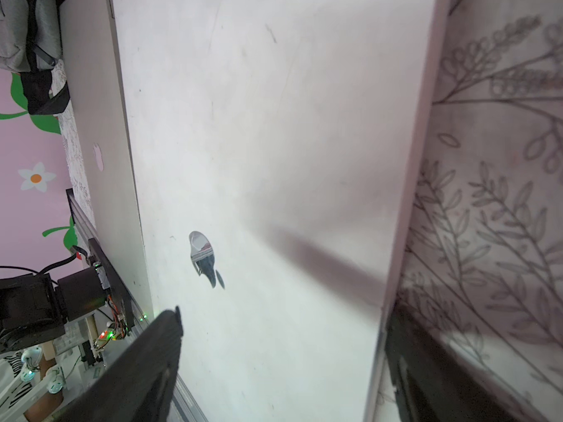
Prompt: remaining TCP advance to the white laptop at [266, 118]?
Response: 4.1 centimeters along the approach axis.

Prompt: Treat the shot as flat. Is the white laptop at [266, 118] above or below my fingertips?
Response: The white laptop at [266, 118] appears above the fingertips in the shot.

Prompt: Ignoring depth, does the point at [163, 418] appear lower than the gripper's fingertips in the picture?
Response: Yes.

